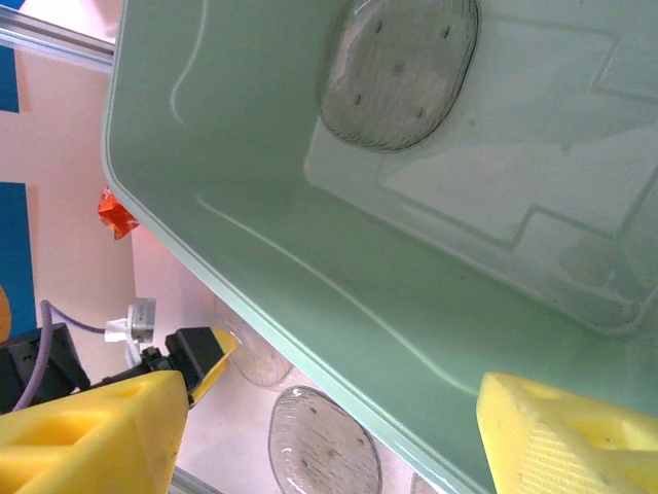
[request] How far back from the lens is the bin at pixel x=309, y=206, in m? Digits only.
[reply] 0.345
